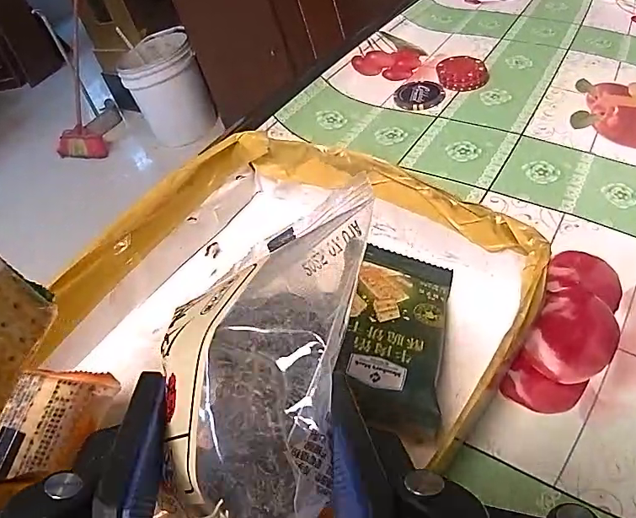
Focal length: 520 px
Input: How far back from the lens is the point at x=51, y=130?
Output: 2.41 meters
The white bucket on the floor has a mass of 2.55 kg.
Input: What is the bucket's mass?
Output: The bucket's mass is 2.55 kg.
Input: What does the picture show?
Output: A gripper is at a clear bag of dark, shredded-looking contents above a white box edged with yellow tape, with other snack packets nearby on a fruit-print tablecloth.
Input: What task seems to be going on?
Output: The gripper seems to be picking up a bag from the box or placing it there.
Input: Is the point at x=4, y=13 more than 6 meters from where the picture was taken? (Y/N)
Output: N
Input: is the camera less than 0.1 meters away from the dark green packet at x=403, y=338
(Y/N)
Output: N
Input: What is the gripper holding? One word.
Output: Bag
